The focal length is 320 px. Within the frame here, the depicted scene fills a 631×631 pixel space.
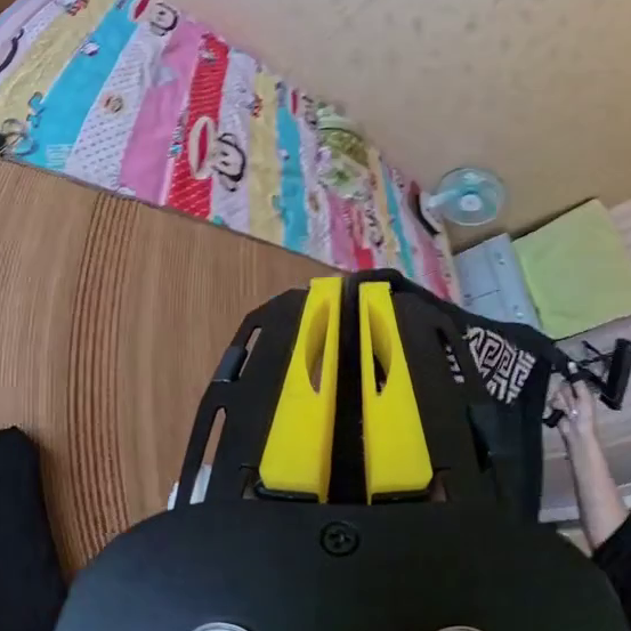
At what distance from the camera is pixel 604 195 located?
1.85 meters

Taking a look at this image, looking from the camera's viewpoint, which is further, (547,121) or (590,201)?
(590,201)

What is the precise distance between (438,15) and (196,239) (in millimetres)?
1239

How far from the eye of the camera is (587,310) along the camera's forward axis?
6.430 feet

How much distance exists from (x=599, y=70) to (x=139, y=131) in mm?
2030

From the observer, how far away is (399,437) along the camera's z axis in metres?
0.07

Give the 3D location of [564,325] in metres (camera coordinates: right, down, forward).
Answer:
(1.979, 0.123, 2.093)

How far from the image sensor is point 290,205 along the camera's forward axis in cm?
97.7

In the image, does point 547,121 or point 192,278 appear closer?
point 192,278

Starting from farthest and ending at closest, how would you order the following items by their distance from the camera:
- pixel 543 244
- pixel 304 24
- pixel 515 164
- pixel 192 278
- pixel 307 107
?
pixel 543 244 > pixel 515 164 > pixel 307 107 > pixel 304 24 > pixel 192 278

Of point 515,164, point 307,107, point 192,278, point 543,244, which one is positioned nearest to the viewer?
point 192,278

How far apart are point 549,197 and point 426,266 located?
1.48 metres

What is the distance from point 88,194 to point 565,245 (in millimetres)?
3011

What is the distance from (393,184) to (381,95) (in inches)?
18.39

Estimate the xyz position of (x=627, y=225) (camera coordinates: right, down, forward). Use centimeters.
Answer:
(264.7, -72.1, 184.1)

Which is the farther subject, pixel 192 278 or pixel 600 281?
pixel 600 281

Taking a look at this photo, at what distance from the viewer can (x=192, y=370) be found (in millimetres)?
626

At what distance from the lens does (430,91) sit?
120.1cm

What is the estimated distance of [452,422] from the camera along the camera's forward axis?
0.234 ft

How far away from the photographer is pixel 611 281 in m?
1.82

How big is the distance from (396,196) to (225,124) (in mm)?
964

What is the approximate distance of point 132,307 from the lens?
574 mm

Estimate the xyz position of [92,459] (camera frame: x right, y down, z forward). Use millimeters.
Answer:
(-375, 243, 444)
